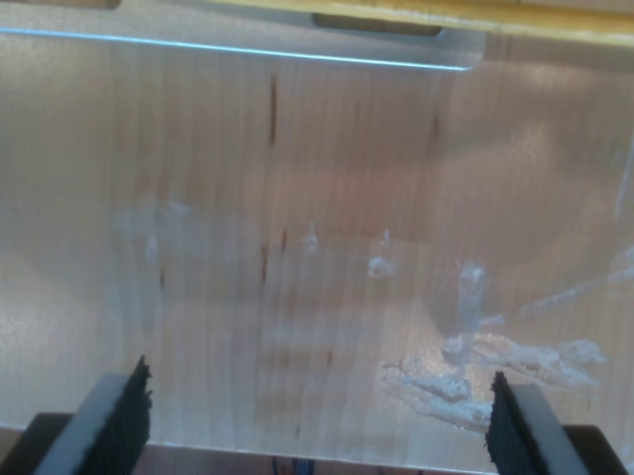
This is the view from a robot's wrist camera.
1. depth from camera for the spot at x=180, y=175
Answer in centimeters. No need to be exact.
15 cm
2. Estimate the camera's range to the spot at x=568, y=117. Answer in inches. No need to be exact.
6 in
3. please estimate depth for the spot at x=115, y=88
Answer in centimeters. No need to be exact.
15 cm
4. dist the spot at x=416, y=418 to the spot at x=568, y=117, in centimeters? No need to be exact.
9 cm
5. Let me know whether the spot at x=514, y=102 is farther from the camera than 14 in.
No
